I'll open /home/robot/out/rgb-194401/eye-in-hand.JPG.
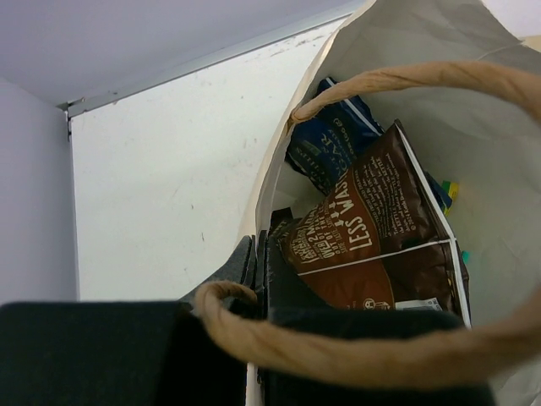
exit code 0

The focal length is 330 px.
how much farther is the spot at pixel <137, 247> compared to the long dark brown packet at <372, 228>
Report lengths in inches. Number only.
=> 10.6
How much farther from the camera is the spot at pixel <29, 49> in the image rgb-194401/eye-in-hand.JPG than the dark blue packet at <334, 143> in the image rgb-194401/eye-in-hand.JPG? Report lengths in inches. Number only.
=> 9.1
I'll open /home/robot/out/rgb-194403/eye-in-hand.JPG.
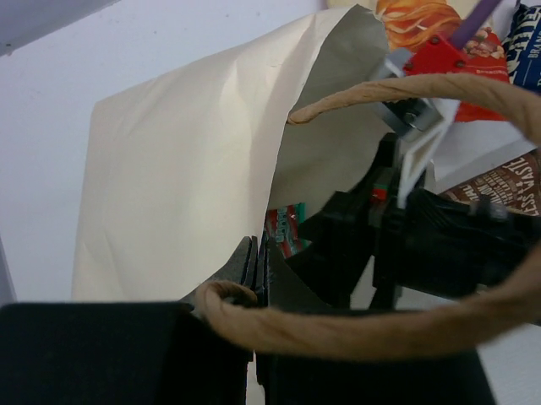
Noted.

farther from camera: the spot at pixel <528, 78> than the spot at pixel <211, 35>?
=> no
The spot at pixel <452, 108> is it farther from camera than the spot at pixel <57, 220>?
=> no
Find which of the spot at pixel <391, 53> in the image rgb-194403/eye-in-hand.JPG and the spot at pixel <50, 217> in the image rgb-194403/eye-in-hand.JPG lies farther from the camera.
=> spot at pixel <50, 217> in the image rgb-194403/eye-in-hand.JPG
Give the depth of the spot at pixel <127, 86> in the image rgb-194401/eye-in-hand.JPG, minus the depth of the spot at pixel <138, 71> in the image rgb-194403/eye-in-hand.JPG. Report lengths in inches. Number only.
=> 4.1
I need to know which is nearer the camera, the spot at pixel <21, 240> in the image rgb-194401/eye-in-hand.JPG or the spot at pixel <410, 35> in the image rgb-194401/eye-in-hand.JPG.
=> spot at pixel <410, 35> in the image rgb-194401/eye-in-hand.JPG
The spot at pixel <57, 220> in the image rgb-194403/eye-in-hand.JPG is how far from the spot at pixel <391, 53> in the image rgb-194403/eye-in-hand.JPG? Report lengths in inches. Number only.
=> 18.9
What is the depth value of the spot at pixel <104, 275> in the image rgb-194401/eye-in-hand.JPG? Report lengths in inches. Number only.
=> 19.5
